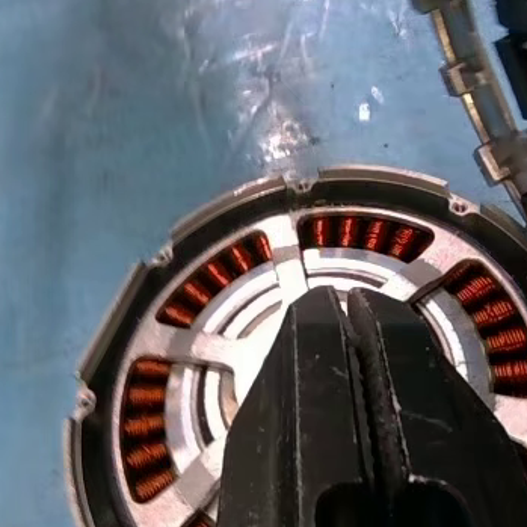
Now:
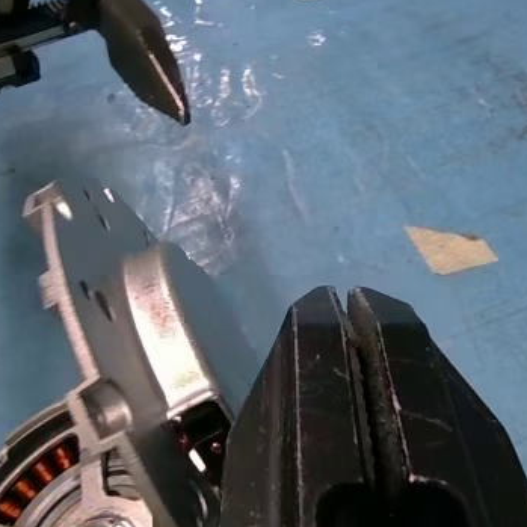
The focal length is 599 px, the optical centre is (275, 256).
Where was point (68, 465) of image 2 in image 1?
[248, 268]
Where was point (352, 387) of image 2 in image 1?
on the gripper
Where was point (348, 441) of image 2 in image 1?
on the gripper
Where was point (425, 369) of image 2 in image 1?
on the gripper
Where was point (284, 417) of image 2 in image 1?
on the gripper
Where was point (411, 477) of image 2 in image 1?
on the gripper
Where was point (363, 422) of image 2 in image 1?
on the gripper
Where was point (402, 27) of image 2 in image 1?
out of view
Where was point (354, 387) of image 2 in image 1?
on the gripper
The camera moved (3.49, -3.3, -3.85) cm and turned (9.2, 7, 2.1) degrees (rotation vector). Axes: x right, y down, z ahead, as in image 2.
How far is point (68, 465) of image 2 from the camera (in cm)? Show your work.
Match in image 1: (248, 268)
Lens distortion: small
With the camera's turn undone = (248, 268) rotated by (-9.2, -7, -2.1) degrees = (175, 369)
Shift in x = 175 − 68 = 107 px
Pixels from centre = 175 − 275 = -100 px
Depth = (focal length × move right − pixels from centre × move ahead) ÷ shift = (599 × 3.49 − (-100) × (-3.85)) ÷ 107 = (2090.51 − 385) ÷ 107 = 1705.51 ÷ 107 = 15.9 cm
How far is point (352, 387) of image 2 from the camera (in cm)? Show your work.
Match in image 1: it moves with the camera, so can't triangulate
Depth ≈ 7.1 cm
